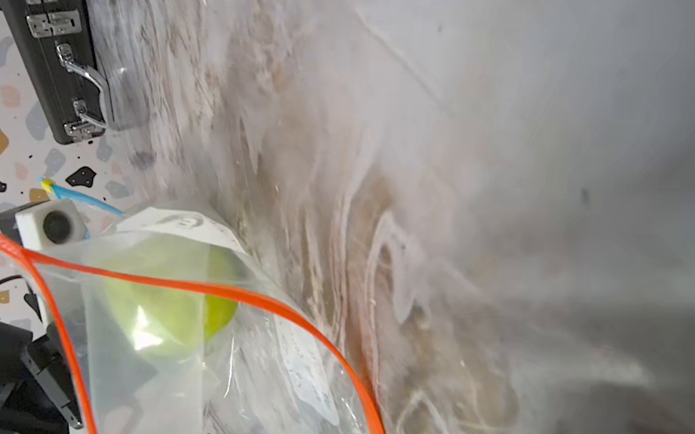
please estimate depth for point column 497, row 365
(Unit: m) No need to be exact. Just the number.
0.10
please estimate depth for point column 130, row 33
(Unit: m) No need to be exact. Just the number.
0.33
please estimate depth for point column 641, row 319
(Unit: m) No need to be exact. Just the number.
0.07
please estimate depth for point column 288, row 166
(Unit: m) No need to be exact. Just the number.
0.16
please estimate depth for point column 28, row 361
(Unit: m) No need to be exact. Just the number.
0.36
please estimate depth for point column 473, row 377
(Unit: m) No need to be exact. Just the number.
0.11
